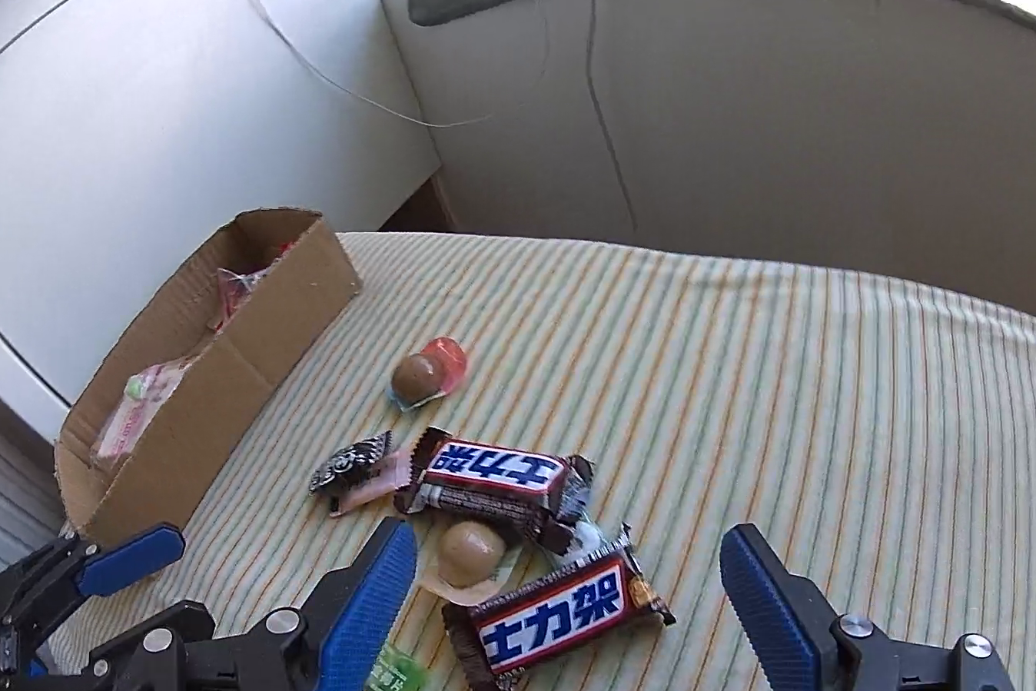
- If this picture were projected onto a translucent screen, which side would the box at pixel column 191, row 435 be on for someone watching from behind it: left or right?
- right
- Would taping a card over the left half of the image leave the box at pixel column 191, row 435 mostly uncovered?
- no
